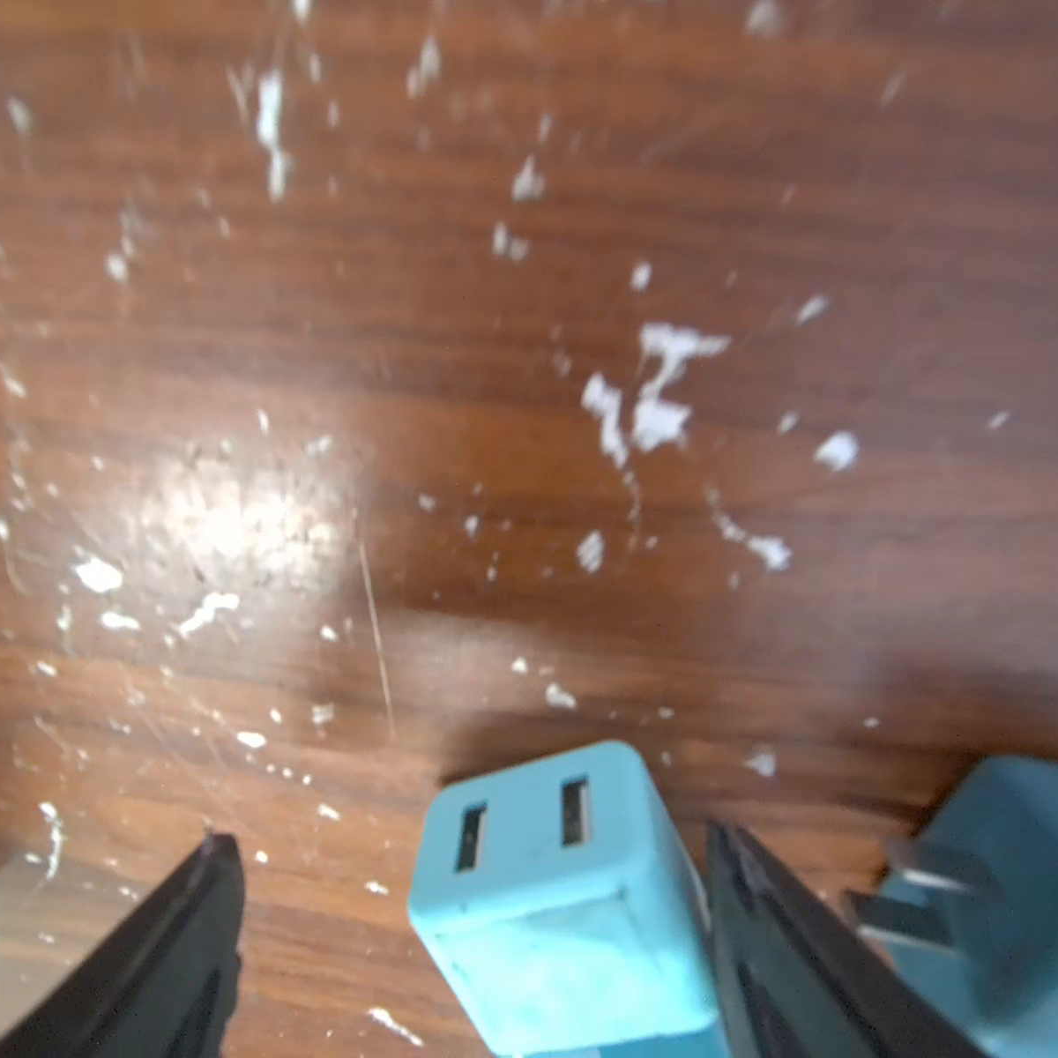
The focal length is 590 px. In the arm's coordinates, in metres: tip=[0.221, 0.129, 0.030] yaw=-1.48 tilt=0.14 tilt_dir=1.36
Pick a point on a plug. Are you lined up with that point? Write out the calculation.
Plug: at (560, 916)
Spot straight below the gripper: (450, 871)
Error right in the picture ~ 0.016 m
Error up in the picture ~ 0.005 m (as if seen from straight overhead; perspective puts the point's pixel below the landing spot)
Picture right, in the arm's axes = (cos(yaw), sin(yaw)) = (cos(-1.48), sin(-1.48)) = (0.091, -0.996)
Picture up, in the arm's axes = (-sin(yaw), cos(yaw)) = (0.996, 0.091)
Move = error right * picture right + error up * picture up = 0.016 * (0.091, -0.996) + 0.005 * (0.996, 0.091) = (0.006, -0.015) m
Target = tip + move = (0.221, 0.129) + (0.006, -0.015) = (0.227, 0.114) m
Length of the move = sqrt(0.006**2 + (-0.015)**2) = 0.016 m
Lined up (within 0.02 m)? 0.016 < 0.02, so yes
